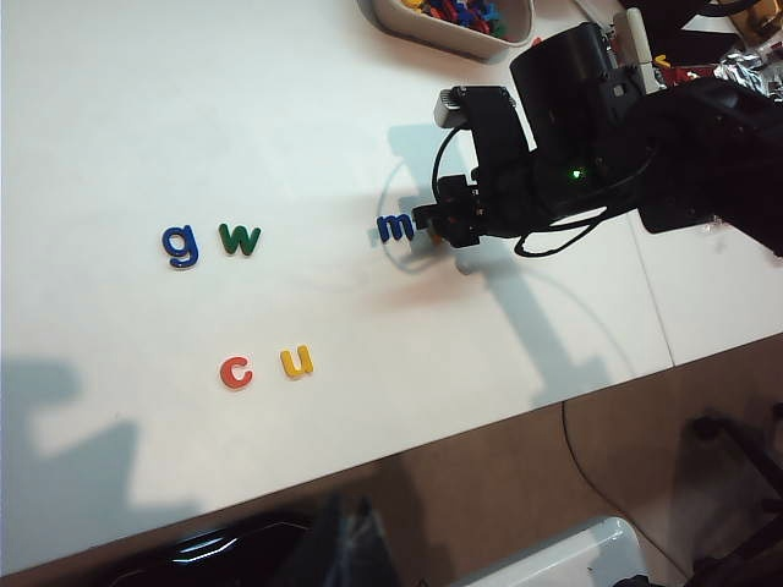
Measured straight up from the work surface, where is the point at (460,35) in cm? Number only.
3.5
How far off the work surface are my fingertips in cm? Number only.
35.0
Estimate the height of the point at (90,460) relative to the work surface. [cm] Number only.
0.0
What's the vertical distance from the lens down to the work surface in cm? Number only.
44.6
